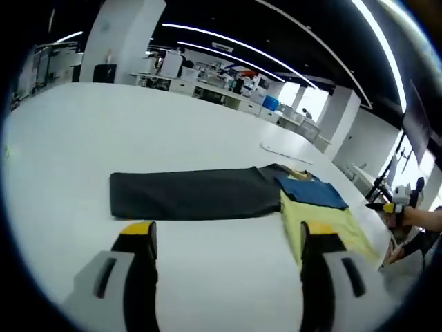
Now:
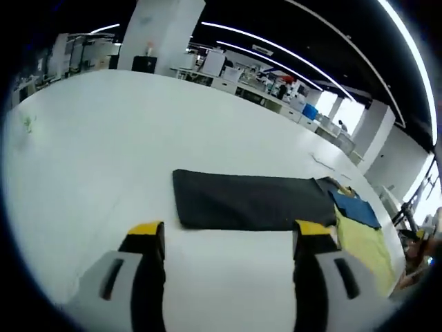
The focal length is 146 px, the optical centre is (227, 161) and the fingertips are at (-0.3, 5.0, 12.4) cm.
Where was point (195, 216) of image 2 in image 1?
[126, 212]
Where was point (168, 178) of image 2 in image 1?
[107, 181]
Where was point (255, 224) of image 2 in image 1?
[191, 215]
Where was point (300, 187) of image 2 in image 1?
[239, 176]
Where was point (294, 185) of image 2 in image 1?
[232, 175]
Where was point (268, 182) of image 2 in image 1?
[205, 175]
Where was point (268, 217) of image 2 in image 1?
[204, 207]
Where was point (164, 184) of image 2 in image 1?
[104, 187]
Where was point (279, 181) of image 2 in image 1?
[215, 173]
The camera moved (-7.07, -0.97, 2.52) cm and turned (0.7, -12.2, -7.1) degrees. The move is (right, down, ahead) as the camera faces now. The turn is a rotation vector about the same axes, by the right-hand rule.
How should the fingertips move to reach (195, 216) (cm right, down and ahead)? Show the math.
In image 1: (126, 212)
Lens distortion: too large to triangulate
Depth by eye ≈ 15.4 cm
Right of the camera ≈ -3.6 cm
Down from the camera ≈ 6.2 cm
From the fingertips = (right, down, depth) − fingertips = (-3.6, 6.2, 15.4) − (-0.3, 5.0, 12.4) = (-3.3, 1.2, 3.0) cm
If I closed now, would that point be between the fingertips? no
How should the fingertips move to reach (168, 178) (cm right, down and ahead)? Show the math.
In image 1: (107, 181)
Lens distortion: too large to triangulate
Depth by eye ≈ 18.8 cm
Right of the camera ≈ -8.1 cm
Down from the camera ≈ 2.2 cm
From the fingertips = (right, down, depth) − fingertips = (-8.1, 2.2, 18.8) − (-0.3, 5.0, 12.4) = (-7.8, -2.8, 6.4) cm
If I closed now, would that point be between the fingertips? no
